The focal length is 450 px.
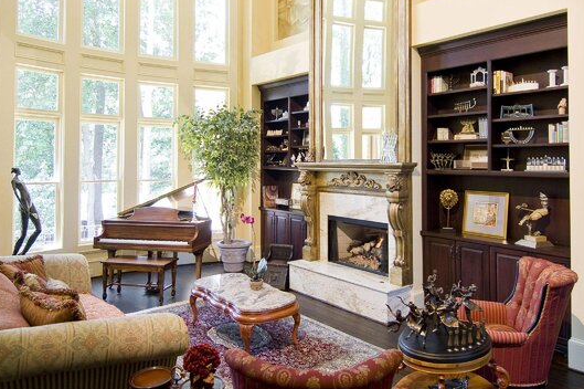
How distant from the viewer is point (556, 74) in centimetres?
419

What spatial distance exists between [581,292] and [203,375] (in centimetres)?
314

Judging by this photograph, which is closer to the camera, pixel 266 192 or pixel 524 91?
pixel 524 91

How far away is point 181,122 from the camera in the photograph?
7.49 m

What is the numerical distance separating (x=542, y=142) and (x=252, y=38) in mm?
5313

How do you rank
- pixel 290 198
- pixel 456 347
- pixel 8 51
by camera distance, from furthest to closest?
pixel 290 198, pixel 8 51, pixel 456 347

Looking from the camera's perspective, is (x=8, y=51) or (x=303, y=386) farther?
(x=8, y=51)

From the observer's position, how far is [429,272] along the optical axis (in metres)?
5.11

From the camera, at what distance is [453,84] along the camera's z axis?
508 centimetres

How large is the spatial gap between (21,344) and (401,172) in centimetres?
385

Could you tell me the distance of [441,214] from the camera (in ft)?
17.3

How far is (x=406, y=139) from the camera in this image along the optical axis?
5.04 meters

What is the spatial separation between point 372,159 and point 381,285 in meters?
1.51

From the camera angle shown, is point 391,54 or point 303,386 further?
point 391,54

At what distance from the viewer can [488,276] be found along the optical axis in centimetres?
450

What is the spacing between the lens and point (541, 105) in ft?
14.4

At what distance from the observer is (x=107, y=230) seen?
20.1ft

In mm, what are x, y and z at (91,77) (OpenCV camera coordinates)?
(-3116, -1809, 7050)

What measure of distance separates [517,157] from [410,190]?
1167 millimetres

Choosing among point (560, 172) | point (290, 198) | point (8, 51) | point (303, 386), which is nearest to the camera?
point (303, 386)

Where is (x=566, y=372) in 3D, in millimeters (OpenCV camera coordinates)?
(2268, 1470, 3619)

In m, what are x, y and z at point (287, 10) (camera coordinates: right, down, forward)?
(-0.08, -3.28, 7.98)

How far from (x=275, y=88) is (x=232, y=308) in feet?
14.9
